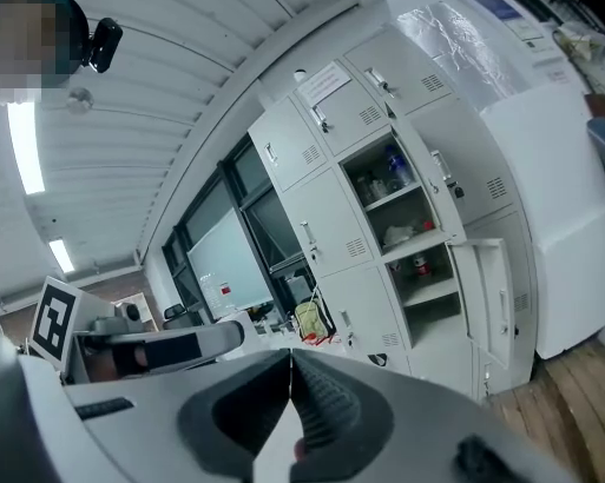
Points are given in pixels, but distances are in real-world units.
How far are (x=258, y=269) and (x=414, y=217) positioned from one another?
1631 mm

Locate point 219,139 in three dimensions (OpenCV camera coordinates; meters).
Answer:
(-0.949, -1.229, 1.859)

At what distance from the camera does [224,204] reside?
2324 mm

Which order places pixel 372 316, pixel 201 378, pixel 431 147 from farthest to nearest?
pixel 372 316, pixel 431 147, pixel 201 378

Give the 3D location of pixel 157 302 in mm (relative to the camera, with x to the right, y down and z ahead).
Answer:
(-3335, 1334, 3200)

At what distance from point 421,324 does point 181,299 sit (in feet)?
13.065

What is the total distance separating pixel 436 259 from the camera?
86.7cm

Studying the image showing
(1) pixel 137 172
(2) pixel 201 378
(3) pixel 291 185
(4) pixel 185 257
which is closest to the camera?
(2) pixel 201 378

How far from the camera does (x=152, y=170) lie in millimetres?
1906

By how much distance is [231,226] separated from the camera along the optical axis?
2169mm

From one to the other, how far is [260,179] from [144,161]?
1.546 meters

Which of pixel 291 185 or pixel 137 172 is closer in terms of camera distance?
pixel 291 185

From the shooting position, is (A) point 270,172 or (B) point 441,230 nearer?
(B) point 441,230

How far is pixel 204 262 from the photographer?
2.550 m

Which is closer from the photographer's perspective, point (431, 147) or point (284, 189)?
point (431, 147)

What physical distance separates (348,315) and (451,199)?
2.039 feet

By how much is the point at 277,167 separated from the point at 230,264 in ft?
5.740

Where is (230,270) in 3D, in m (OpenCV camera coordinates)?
(-0.968, 0.380, 2.256)

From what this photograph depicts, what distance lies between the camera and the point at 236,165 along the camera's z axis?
87.48 inches

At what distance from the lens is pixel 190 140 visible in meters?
1.819

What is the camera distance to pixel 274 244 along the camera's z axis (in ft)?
6.781

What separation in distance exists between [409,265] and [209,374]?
1072 millimetres

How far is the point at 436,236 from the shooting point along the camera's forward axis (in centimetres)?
57.4
